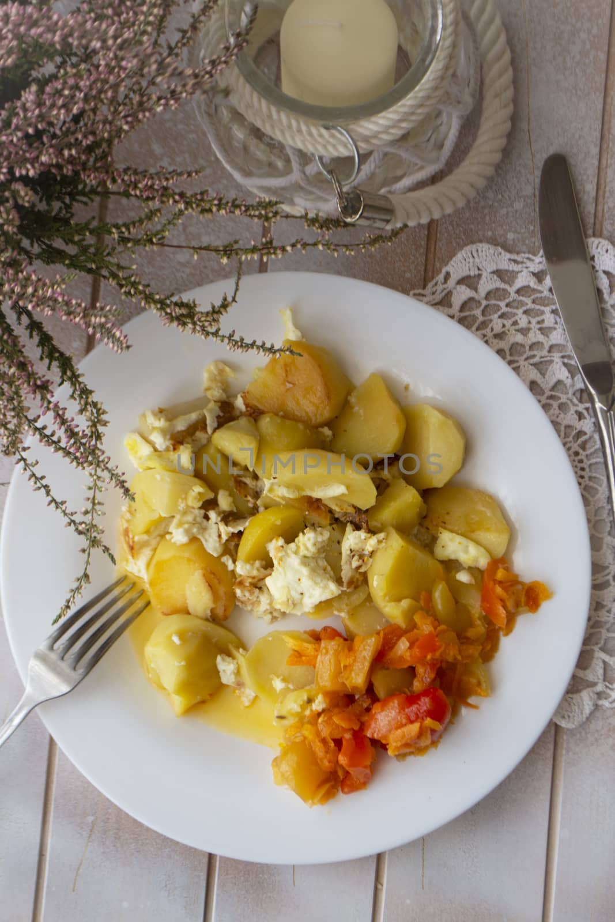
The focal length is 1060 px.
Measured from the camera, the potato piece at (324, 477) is 472 mm away.
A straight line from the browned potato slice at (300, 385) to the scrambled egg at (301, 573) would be 85 mm long.
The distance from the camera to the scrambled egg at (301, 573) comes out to 476 mm.
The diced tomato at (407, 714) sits 459 mm from the camera.
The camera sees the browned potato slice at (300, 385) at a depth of 481 mm.
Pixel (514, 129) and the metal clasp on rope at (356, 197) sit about 109 mm from each other.
